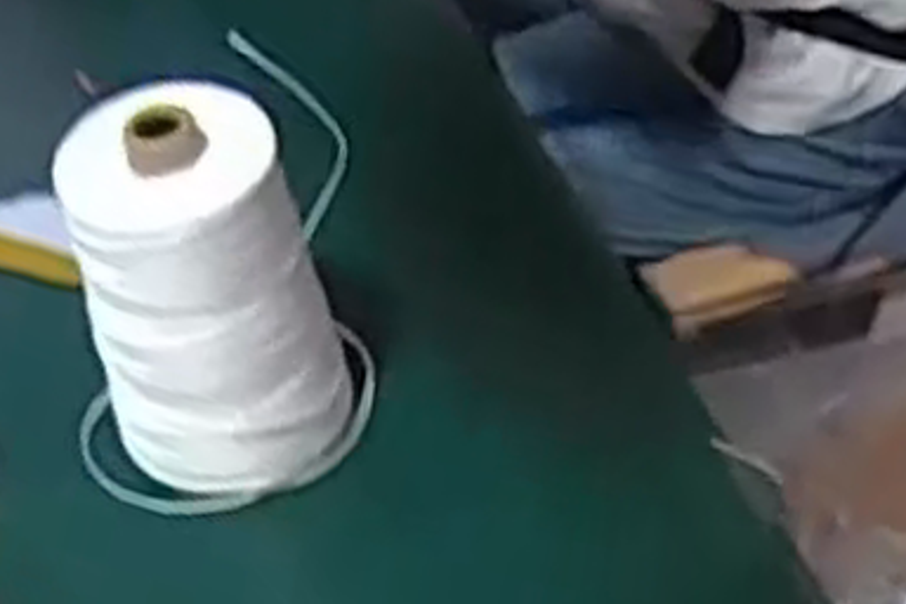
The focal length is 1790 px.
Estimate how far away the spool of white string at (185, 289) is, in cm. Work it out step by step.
Edges: (143, 85), (259, 496)
Physical span ≈ 18.2 cm
Span in the image = sqrt((259 - 143)^2 + (496 - 85)^2) = 427 px
Distance = focal length * physical span / span in the image = 1790 * 18.2 / 427 = 76.3 cm
